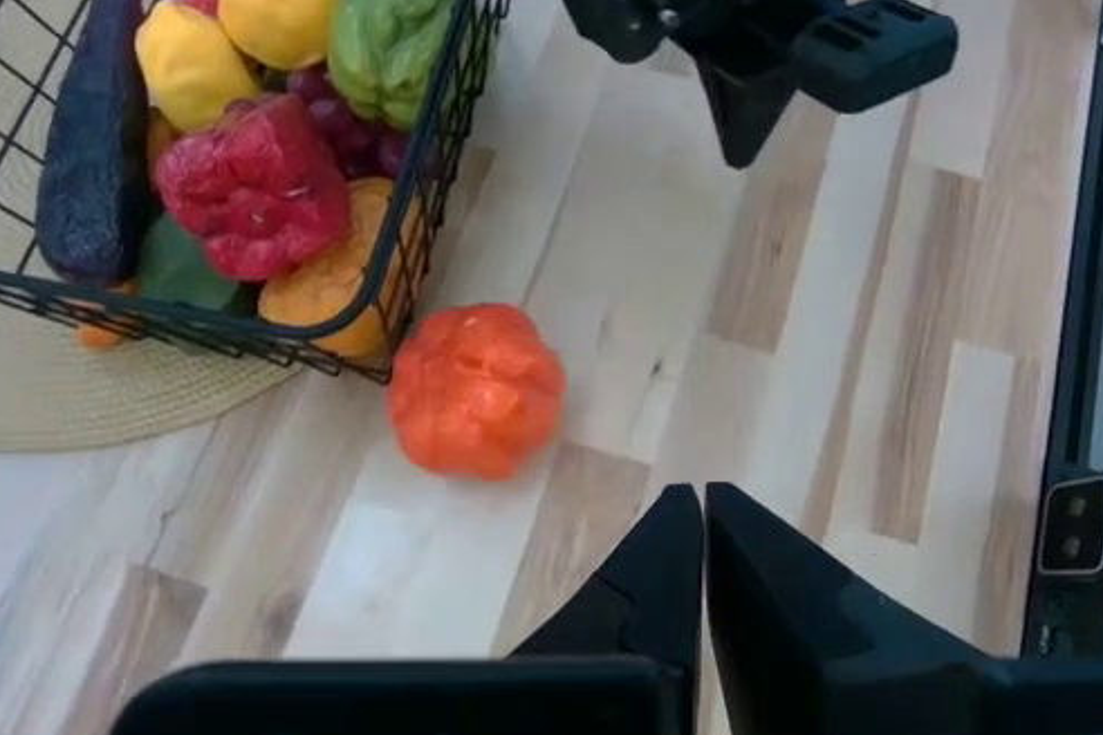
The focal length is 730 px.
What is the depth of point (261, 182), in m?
0.277
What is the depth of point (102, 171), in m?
0.313
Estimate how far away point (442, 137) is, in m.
0.337
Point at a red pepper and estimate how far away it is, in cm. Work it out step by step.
Pixel: (249, 180)
Edges: (188, 231), (329, 148)
Apparent size = sqrt((329 - 188)^2 + (231 - 148)^2) = 164 px
Actual size ≈ 6.5 cm
Distance = focal length * actual size / apparent size = 730 * 6.5 / 164 = 28.9 cm
